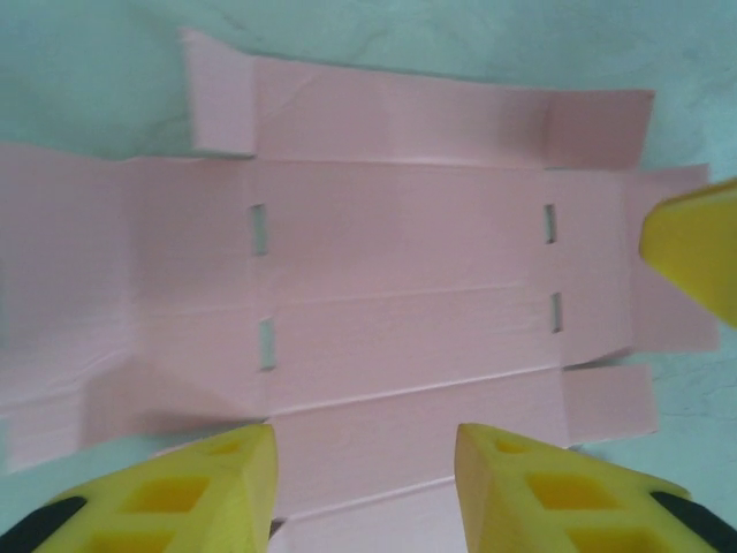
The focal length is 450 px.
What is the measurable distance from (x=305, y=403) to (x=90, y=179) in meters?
0.12

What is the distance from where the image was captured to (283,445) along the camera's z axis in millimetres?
179

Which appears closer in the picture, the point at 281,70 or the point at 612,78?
the point at 281,70

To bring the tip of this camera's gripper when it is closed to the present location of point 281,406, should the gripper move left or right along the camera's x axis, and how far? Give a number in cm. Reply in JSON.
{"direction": "left", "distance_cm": 3.3}

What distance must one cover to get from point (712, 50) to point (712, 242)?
25.6 cm

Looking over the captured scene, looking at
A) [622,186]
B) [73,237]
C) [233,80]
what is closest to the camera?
[73,237]

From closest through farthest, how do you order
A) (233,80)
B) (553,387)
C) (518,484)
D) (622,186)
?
(518,484)
(233,80)
(553,387)
(622,186)

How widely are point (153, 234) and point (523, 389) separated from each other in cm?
17.9

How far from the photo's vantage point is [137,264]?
0.16 metres

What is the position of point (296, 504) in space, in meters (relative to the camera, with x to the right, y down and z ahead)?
(-0.026, 0.090, 0.179)

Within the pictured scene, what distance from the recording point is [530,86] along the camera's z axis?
23.2 cm

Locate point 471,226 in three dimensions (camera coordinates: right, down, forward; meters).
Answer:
(0.052, -0.024, 0.215)

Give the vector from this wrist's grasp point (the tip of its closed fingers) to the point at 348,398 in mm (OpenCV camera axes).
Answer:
(-6, 15, 96)

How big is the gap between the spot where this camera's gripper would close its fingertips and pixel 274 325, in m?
0.10

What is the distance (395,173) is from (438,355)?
8.4 centimetres

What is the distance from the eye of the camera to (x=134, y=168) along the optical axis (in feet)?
0.54

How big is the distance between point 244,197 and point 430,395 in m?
0.12

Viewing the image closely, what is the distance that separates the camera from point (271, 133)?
0.18 metres

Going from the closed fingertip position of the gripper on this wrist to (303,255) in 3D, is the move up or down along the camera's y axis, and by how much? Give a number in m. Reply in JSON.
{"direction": "up", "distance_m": 0.045}

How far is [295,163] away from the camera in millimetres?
186

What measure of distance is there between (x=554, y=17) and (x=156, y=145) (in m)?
0.21

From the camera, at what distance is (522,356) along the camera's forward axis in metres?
0.22

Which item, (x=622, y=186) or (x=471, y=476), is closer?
(x=471, y=476)

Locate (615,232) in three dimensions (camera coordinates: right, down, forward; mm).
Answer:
(140, -25, 247)

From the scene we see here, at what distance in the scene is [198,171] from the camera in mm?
172

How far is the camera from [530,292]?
0.23 m

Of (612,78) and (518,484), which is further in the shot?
(612,78)
